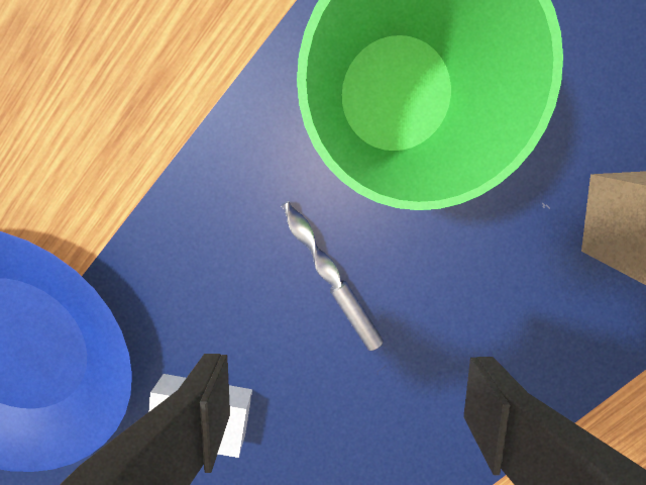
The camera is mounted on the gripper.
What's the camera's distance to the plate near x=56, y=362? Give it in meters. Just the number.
0.255
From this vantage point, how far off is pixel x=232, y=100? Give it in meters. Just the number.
0.213
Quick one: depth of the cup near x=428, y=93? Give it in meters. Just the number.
0.205
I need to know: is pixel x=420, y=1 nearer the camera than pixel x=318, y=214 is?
yes
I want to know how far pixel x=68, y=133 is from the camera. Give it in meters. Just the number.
0.220
